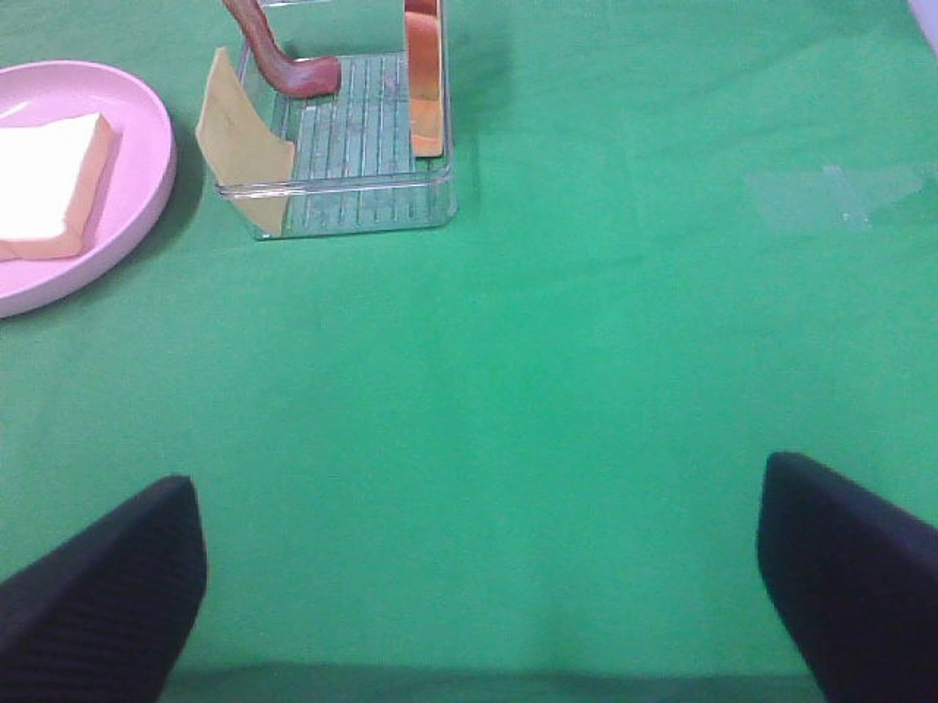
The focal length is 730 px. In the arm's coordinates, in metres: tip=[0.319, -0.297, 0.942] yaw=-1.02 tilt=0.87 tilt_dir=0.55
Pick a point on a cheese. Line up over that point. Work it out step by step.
Cheese: at (53, 161)
Spot straight below the gripper: (458, 646)
Gap right in the image ≈ -0.244 m
Gap up in the image ≈ 0.275 m
Image right, in the arm's axes = (cos(yaw), sin(yaw)) = (cos(-1.02), sin(-1.02)) = (0.523, -0.852)
Image up, in the arm's axes = (-sin(yaw), cos(yaw)) = (0.852, 0.523)
Move = gap right × image right + gap up × image up = -0.244 × (0.523, -0.852) + 0.275 × (0.852, 0.523) = (0.107, 0.352) m
Goal = tip + move = (0.319, -0.297) + (0.107, 0.352) = (0.426, 0.055) m
Distance to move = √(0.107² + 0.352²) = 0.368 m
Lined up before the move (within 0.02 m)? 0.368 ≥ 0.02, so no
